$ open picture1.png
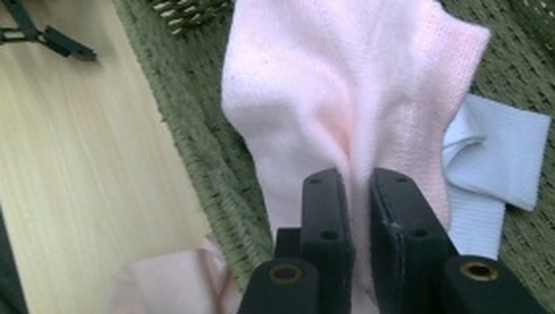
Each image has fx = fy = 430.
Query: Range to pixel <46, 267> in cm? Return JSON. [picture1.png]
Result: {"answer_cm": 34.2}
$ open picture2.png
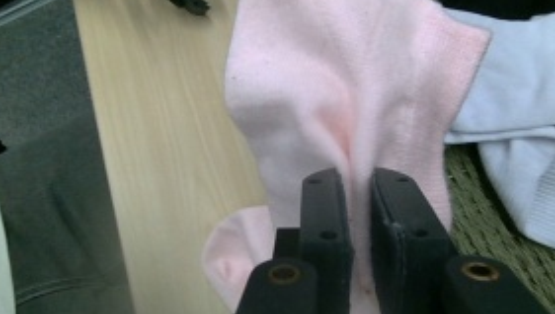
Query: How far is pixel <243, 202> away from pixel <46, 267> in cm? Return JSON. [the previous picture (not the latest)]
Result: {"answer_cm": 17.1}
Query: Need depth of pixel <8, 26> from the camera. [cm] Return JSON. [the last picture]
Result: {"answer_cm": 136.9}
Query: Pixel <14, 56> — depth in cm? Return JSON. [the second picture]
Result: {"answer_cm": 132.9}
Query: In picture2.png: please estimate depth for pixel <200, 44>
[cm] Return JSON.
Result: {"answer_cm": 37.6}
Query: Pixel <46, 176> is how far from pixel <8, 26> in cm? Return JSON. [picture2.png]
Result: {"answer_cm": 115.0}
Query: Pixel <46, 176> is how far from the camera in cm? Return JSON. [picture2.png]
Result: {"answer_cm": 45.1}
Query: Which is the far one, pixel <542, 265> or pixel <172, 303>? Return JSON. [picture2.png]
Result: {"answer": "pixel <172, 303>"}
